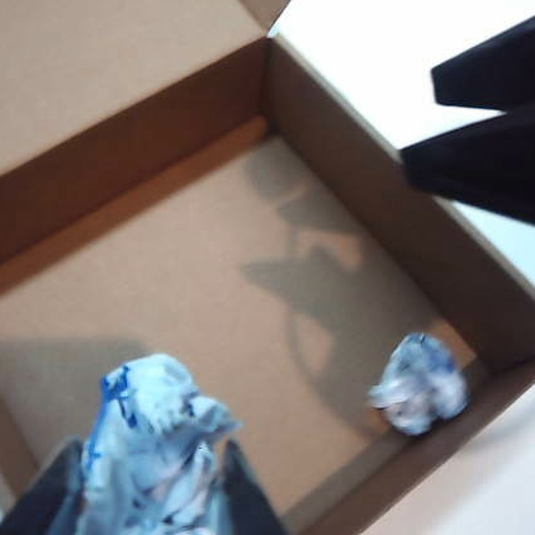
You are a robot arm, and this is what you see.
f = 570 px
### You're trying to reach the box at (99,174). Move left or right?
left

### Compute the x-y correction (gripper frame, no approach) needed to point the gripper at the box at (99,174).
4.7 cm left, then 3.2 cm down

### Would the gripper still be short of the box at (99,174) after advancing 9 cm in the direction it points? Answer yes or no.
yes

